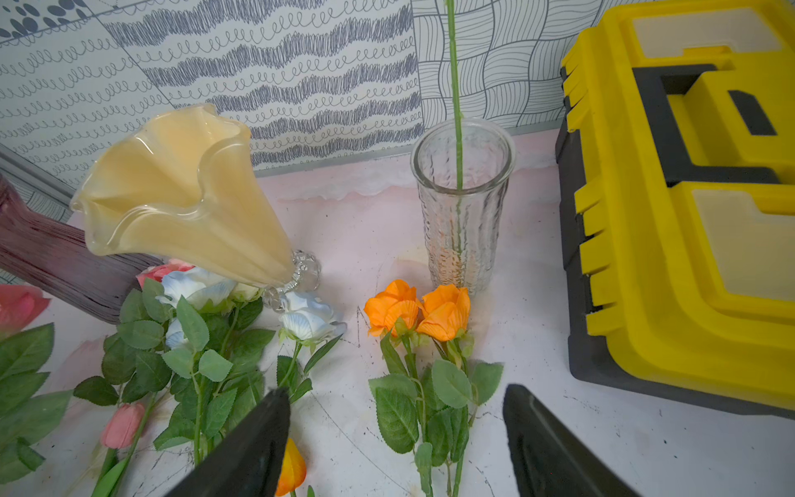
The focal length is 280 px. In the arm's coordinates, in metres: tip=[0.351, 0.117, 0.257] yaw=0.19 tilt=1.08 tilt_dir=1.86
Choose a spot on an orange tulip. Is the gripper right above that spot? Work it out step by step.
Orange tulip: pixel (445, 307)
Where the gripper would land: (435, 435)
Error right in the picture ≈ 0.023 m
Error up in the picture ≈ 0.107 m
Picture right, in the arm's axes = (cos(yaw), sin(yaw)) = (cos(0.19), sin(0.19)) = (0.982, 0.189)
Picture up, in the arm's axes = (-sin(yaw), cos(yaw)) = (-0.189, 0.982)
Move = error right × picture right + error up × picture up = 0.023 × (0.982, 0.189) + 0.107 × (-0.189, 0.982) = (0.002, 0.109) m
New position = tip + move = (0.351, 0.117) + (0.002, 0.109) = (0.353, 0.226) m
Distance to move = √(0.002² + 0.109²) = 0.109 m
Lined up (within 0.02 m)? 0.109 ≥ 0.02, so no
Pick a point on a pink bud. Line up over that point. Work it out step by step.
Pink bud: pixel (117, 437)
Where the gripper would land: (435, 435)
Error right in the picture ≈ -0.361 m
Error up in the picture ≈ -0.003 m
Picture right, in the arm's axes = (cos(yaw), sin(yaw)) = (cos(0.19), sin(0.19)) = (0.982, 0.189)
Picture up, in the arm's axes = (-sin(yaw), cos(yaw)) = (-0.189, 0.982)
Move = error right × picture right + error up × picture up = -0.361 × (0.982, 0.189) + (-0.003) × (-0.189, 0.982) = (-0.354, -0.071) m
New position = tip + move = (0.351, 0.117) + (-0.354, -0.071) = (-0.003, 0.046) m
Distance to move = √((-0.354)² + (-0.071)²) = 0.361 m
Lined up before moving (within 0.02 m)? 0.361 ≥ 0.02, so no
